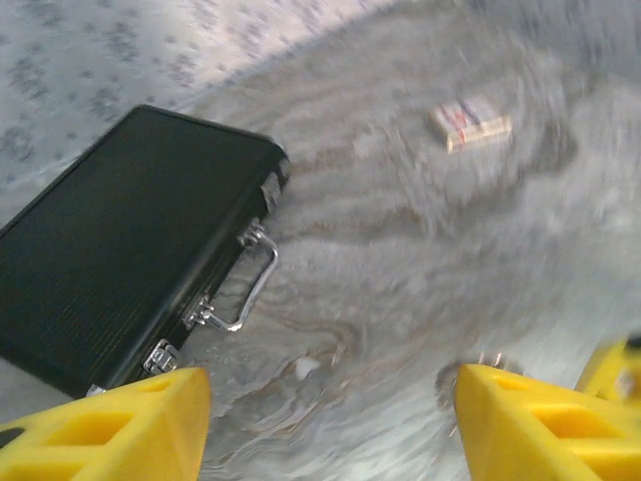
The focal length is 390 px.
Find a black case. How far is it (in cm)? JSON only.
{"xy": [114, 261], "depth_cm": 34.1}
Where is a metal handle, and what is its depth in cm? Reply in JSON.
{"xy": [254, 237], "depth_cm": 39.6}
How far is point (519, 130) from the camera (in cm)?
50.2
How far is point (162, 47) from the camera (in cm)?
52.2
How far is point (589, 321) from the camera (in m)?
0.356
